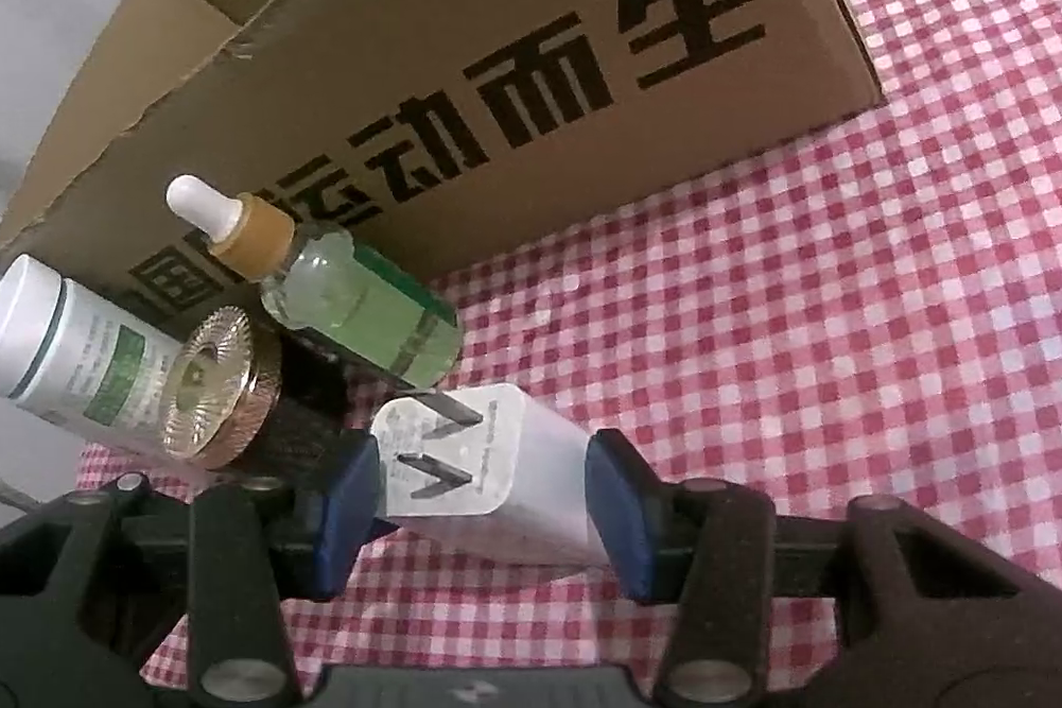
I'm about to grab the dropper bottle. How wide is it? 0.031 m.
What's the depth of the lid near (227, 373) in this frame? 0.244 m.
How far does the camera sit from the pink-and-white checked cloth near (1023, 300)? 0.137 m.
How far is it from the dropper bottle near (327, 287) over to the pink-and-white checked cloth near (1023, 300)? 0.173 m.
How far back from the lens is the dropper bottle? 0.214 m.
